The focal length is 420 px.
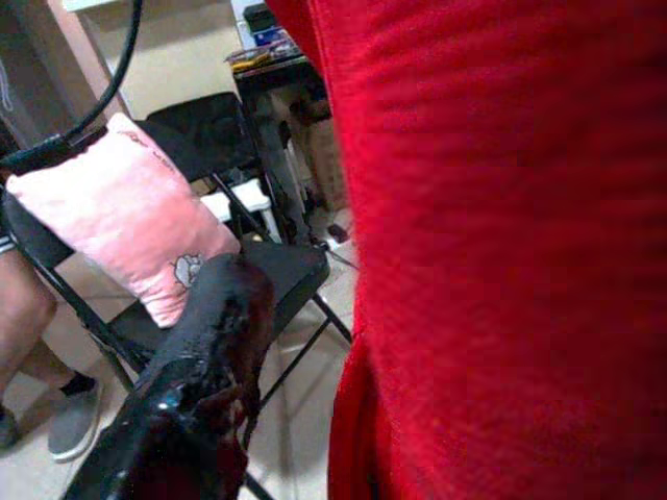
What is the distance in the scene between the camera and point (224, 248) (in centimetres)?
89.8

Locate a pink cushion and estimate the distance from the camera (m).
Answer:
(115, 214), 0.754 m

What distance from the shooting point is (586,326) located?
6.3cm

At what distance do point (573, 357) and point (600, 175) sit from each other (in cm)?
2.8

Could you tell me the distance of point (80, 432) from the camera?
1.15 metres

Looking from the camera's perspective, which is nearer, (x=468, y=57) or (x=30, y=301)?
(x=468, y=57)

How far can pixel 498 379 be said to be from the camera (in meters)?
0.07

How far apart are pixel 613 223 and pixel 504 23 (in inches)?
1.27

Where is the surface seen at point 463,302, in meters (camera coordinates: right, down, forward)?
(0.022, 0.010, 0.071)

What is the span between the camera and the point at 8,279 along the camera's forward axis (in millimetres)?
936

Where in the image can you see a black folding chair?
[270,271]

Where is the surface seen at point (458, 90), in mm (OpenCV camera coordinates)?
(18, -23, 62)

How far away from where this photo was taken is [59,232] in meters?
0.74

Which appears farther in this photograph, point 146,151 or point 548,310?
point 146,151

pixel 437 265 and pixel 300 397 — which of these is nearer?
pixel 437 265

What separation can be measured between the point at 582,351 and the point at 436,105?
0.04 m

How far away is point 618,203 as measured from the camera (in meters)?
0.06

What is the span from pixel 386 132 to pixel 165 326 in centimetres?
83.6

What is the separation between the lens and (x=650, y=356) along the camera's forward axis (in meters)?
0.06
